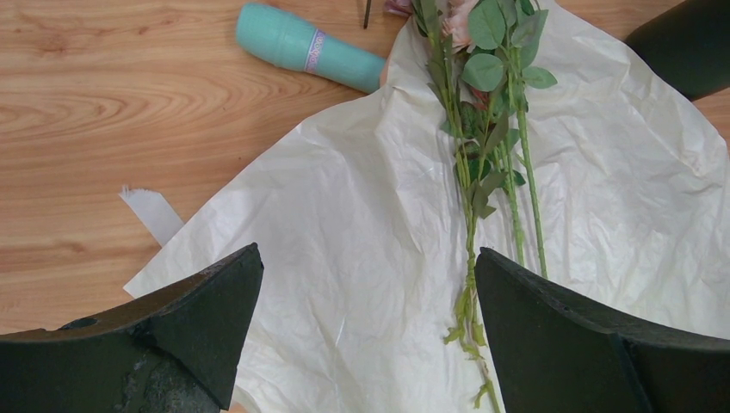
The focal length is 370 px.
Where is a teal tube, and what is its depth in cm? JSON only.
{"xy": [277, 36], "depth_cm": 30.1}
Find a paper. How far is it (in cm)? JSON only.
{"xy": [341, 201], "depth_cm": 29.0}
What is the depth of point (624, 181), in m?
0.396
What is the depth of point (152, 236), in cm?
30.4
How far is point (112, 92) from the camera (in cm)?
30.8
